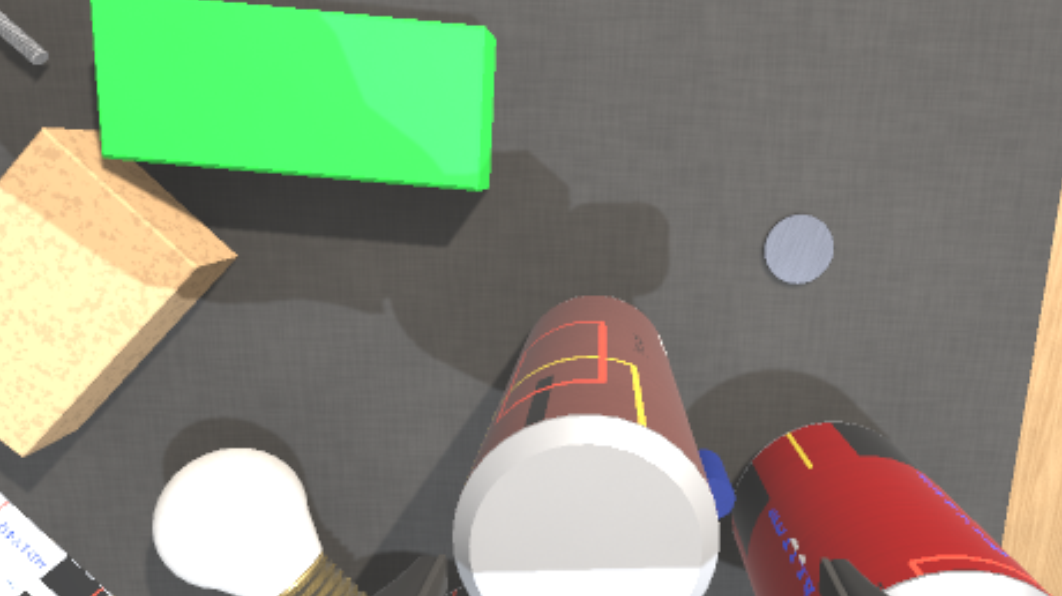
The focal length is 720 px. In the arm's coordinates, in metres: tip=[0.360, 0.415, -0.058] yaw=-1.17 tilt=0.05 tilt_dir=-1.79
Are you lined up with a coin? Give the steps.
Coin: pixel (797, 248)
Going straight down, the gripper lands at: (631, 561)
Error right in the image ≈ 0.065 m
Error up in the image ≈ 0.048 m
Image right, in the arm's axes = (cos(yaw), sin(yaw)) = (cos(-1.17), sin(-1.17)) = (0.390, -0.921)
Image up, in the arm's axes = (-sin(yaw), cos(yaw)) = (0.921, 0.390)
Move = error right × image right + error up × image up = 0.065 × (0.390, -0.921) + 0.048 × (0.921, 0.390) = (0.070, -0.041) m
New position = tip + move = (0.360, 0.415) + (0.070, -0.041) = (0.430, 0.374) m
Distance to move = √(0.070² + (-0.041)²) = 0.081 m
Lined up (within 0.02 m)? 0.081 ≥ 0.02, so no
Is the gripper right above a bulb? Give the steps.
Bulb: pixel (250, 537)
Going straight down, the gripper lands at: (631, 561)
Error right in the image ≈ -0.123 m
Error up in the image ≈ -0.041 m, ignoring height (the point only appears above the landing spot because of the viewpoint)
Image right, in the arm's axes = (cos(yaw), sin(yaw)) = (cos(-1.17), sin(-1.17)) = (0.390, -0.921)
Image up, in the arm's axes = (-sin(yaw), cos(yaw)) = (0.921, 0.390)
Move = error right × image right + error up × image up = -0.123 × (0.390, -0.921) + (-0.041) × (0.921, 0.390) = (-0.086, 0.097) m
New position = tip + move = (0.360, 0.415) + (-0.086, 0.097) = (0.274, 0.512) m
Distance to move = √((-0.086)² + 0.097²) = 0.130 m
Lined up (within 0.02 m)? 0.130 ≥ 0.02, so no
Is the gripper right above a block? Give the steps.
Block: pixel (294, 91)
Going straight down, the gripper lands at: (631, 561)
Error right in the image ≈ -0.100 m
Error up in the image ≈ 0.100 m
Image right, in the arm's axes = (cos(yaw), sin(yaw)) = (cos(-1.17), sin(-1.17)) = (0.390, -0.921)
Image up, in the arm's axes = (-sin(yaw), cos(yaw)) = (0.921, 0.390)
Move = error right × image right + error up × image up = -0.100 × (0.390, -0.921) + 0.100 × (0.921, 0.390) = (0.053, 0.131) m
New position = tip + move = (0.360, 0.415) + (0.053, 0.131) = (0.413, 0.546) m
Distance to move = √(0.053² + 0.131²) = 0.141 m
Lined up (within 0.02 m)? 0.141 ≥ 0.02, so no
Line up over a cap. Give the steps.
Cap: pixel (719, 481)
Going straight down, the gripper lands at: (631, 561)
Error right in the image ≈ 0.034 m
Error up in the image ≈ -0.032 m, ignoring height (the point only appears above the landing spot because of the viewpoint)
Image right, in the arm's axes = (cos(yaw), sin(yaw)) = (cos(-1.17), sin(-1.17)) = (0.390, -0.921)
Image up, in the arm's axes = (-sin(yaw), cos(yaw)) = (0.921, 0.390)
Move = error right × image right + error up × image up = 0.034 × (0.390, -0.921) + (-0.032) × (0.921, 0.390) = (-0.016, -0.044) m
New position = tip + move = (0.360, 0.415) + (-0.016, -0.044) = (0.344, 0.371) m
Distance to move = √((-0.016)² + (-0.044)²) = 0.047 m
Lined up already (within 0.02 m)? 0.047 ≥ 0.02, so no
